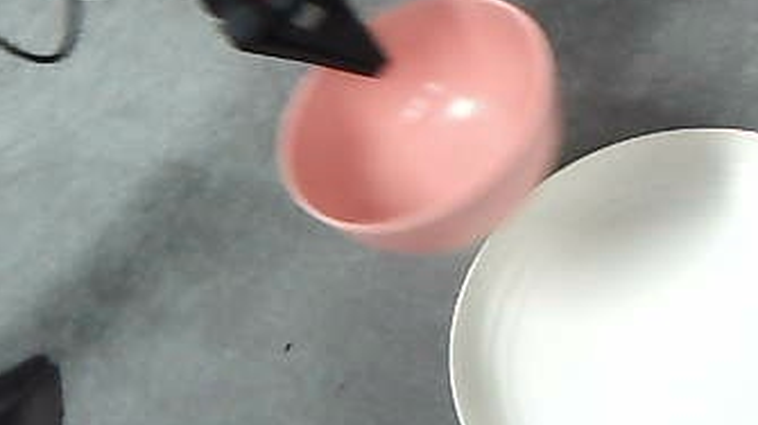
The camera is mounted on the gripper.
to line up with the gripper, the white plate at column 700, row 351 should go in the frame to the left.
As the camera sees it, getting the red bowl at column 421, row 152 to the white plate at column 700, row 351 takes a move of 4.7 inches right, 3.3 inches down and 2.4 inches back.
